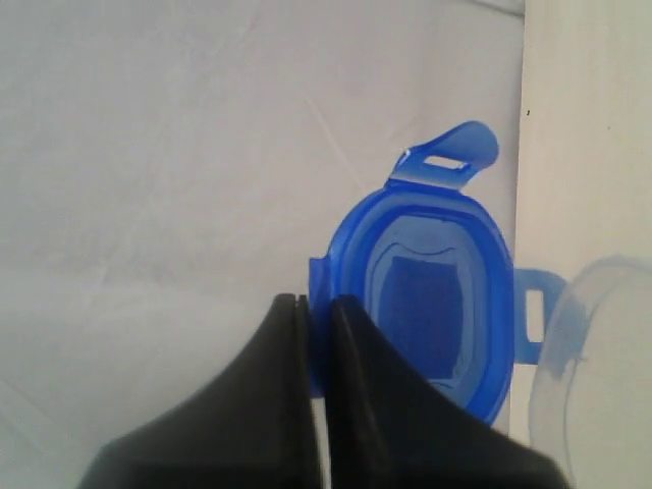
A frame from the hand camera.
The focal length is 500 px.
What is the direct line distance between pixel <604, 86> and pixel <166, 42> (centimetres)?

48.1cm

I'd like the distance from the camera to pixel <338, 147>. Report lengths in centimetres.

59.6cm

How far is pixel <519, 186> to pixel <157, 43> (centimetres)?

46.5cm

What's the distance from my viewpoint to pixel <519, 186> (centimetres)?

58.8cm

distance camera pixel <157, 43>
Report lengths in centimetres.

61.4cm

Which is more close to camera, pixel <604, 86> or pixel <166, 42>?

pixel <604, 86>

Find the distance between pixel <229, 58> and the camera. Report lengths in centimetres.

61.7cm

